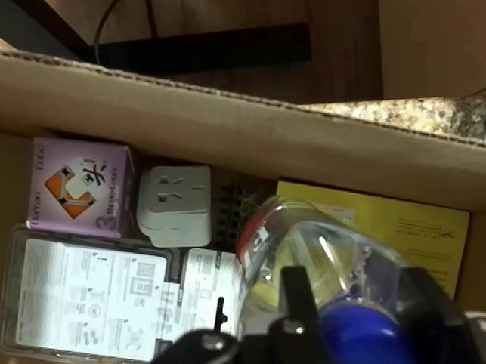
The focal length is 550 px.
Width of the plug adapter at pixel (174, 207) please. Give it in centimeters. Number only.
5.0

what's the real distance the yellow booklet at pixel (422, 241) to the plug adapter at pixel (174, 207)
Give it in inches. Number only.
6.9

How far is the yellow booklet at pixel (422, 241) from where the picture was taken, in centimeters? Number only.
39.4

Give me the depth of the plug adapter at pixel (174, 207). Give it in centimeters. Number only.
37.6

